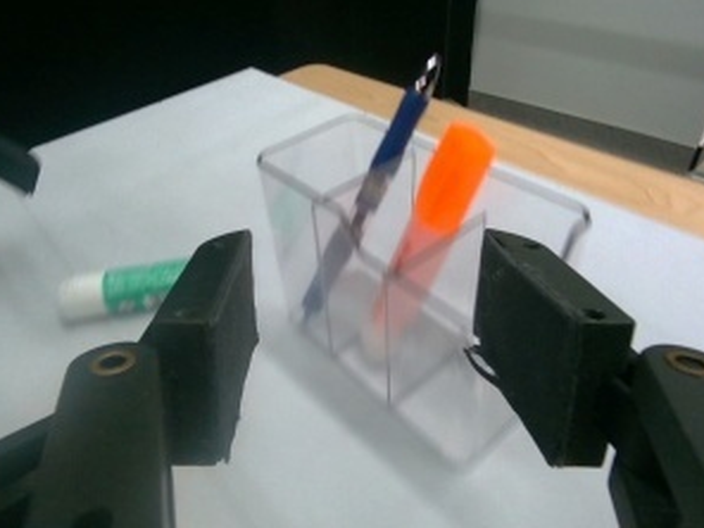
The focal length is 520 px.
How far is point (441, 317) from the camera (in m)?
0.17
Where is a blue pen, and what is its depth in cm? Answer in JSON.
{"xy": [386, 162], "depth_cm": 23.4}
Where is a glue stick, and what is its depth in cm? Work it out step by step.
Pixel: (120, 291)
Edge pixels: (120, 270), (127, 312)
Size in the image = sqrt((127 - 120)^2 + (312 - 270)^2) = 43 px
Physical size ≈ 2.5 cm
Depth = focal length * physical size / size in the image = 520 * 2.5 / 43 = 30.2 cm
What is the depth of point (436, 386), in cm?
19.6
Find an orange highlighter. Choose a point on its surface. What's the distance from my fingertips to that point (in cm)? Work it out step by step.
Where the fingertips would meet: at (360, 271), depth ≈ 11.2 cm
Orange highlighter: at (467, 151), depth ≈ 19.9 cm
Forward = object depth - fingertip depth = 19.9 - 11.2 = 8.7 cm
Right of the fingertips ≈ 4.8 cm
Down from the fingertips ≈ -4.1 cm
Total distance = sqrt(forward^2 + right^2 + down^2) = sqrt(8.7^2 + 4.8^2 + (-4.1)^2) = 10.7 cm
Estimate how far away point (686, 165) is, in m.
1.43
